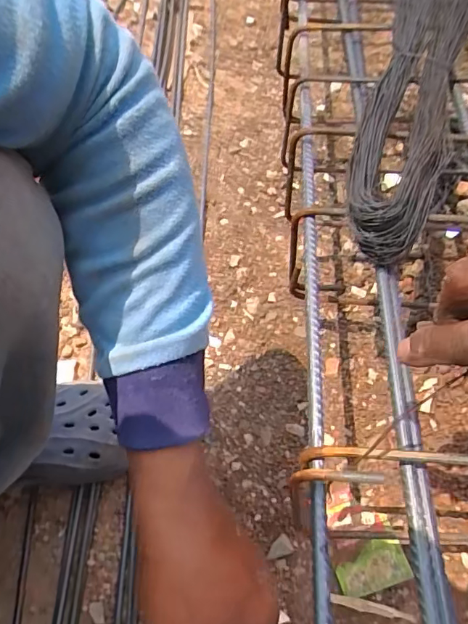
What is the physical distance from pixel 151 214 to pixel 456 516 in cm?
41.0

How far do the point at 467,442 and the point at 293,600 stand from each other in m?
0.231

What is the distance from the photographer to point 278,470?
19.62 inches

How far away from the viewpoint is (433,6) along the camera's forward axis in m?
0.527

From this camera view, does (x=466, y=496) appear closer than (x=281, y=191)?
Yes

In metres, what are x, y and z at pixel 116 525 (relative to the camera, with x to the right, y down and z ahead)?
(-0.119, 0.216, 0.478)

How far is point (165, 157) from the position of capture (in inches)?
9.00

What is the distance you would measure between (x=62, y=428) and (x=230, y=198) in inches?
15.54

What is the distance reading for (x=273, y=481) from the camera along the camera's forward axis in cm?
49.2

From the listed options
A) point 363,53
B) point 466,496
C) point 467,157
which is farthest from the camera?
point 363,53

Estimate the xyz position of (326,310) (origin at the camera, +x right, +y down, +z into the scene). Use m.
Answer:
(0.111, -0.001, 0.592)

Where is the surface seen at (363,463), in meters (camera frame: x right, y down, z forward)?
(0.131, 0.154, 0.489)

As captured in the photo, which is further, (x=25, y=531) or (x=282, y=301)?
(x=282, y=301)

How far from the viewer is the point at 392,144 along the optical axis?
28.32 inches

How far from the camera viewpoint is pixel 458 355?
0.231 meters

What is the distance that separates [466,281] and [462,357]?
36 mm

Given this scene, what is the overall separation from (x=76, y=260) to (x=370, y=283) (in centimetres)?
44.3

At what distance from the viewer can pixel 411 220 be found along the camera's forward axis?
381mm

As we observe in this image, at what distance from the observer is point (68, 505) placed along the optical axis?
49.4cm

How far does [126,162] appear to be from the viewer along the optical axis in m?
0.218

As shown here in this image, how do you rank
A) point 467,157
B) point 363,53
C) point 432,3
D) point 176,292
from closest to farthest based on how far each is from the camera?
1. point 176,292
2. point 432,3
3. point 467,157
4. point 363,53
